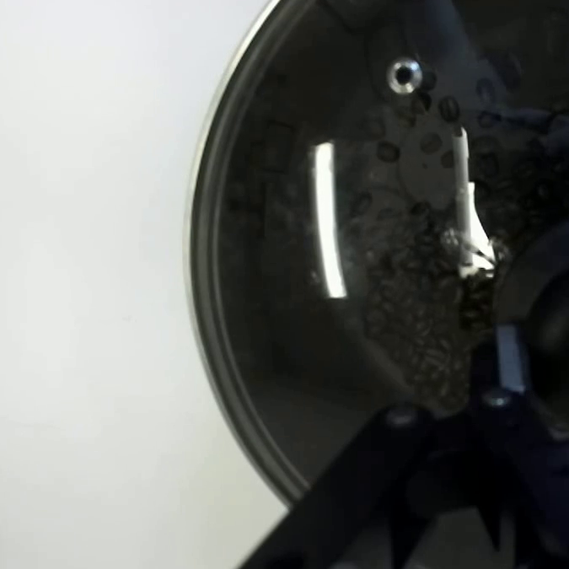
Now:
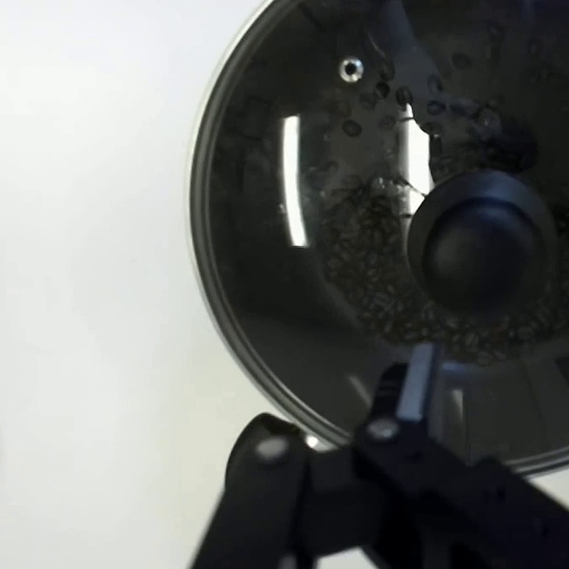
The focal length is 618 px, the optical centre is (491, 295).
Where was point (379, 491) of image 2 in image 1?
on the gripper
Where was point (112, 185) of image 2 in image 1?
[99, 231]
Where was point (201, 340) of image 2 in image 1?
[211, 406]
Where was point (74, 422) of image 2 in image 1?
[75, 505]
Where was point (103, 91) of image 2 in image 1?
[80, 120]
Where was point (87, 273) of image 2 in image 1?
[77, 335]
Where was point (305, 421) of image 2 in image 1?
hidden
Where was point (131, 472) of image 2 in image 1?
[142, 559]
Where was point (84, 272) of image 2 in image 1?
[74, 334]
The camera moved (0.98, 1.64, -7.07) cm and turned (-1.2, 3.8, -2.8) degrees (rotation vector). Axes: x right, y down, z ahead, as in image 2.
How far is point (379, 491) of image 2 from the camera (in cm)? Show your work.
In image 1: it moves with the camera, so can't triangulate
Depth by eye ≈ 11.2 cm
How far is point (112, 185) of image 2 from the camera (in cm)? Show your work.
In image 1: (99, 231)
Lens distortion: small
With the camera's turn undone = (99, 231) rotated by (1.2, -3.8, 2.8) degrees = (42, 194)
Disparity in x = 42 - 112 = -70 px
Pixels from centre = 42 - 491 = -449 px
Depth = (focal length × move right - pixels from centre × move ahead) / disparity = (618 × 0.98 - (-449) × (-7.07)) / (-70) = (605.64 - 3174.43) / (-70) = -2568.79 / (-70) = 36.7 cm
